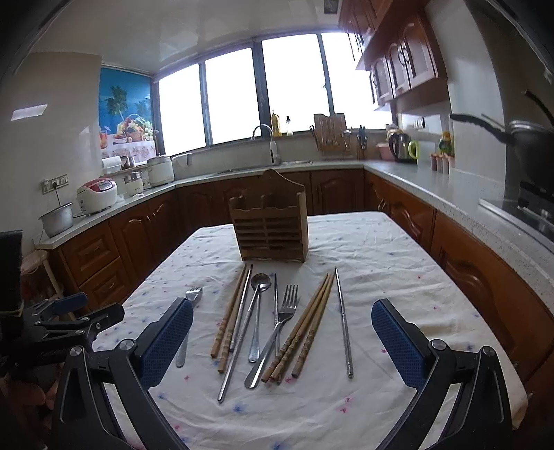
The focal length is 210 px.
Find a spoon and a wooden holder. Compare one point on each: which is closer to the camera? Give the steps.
Spoon: pixel (260, 281), depth ≈ 37.1 cm
Wooden holder: pixel (270, 214), depth ≈ 41.0 cm
Depths: 37.1 < 41.0
Closer to the camera: spoon
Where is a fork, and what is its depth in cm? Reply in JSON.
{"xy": [287, 310], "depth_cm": 30.3}
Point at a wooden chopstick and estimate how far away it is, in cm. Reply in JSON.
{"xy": [312, 303], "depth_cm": 30.9}
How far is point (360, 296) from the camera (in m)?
0.31
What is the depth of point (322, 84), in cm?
168.0
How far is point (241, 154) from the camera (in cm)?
191.6
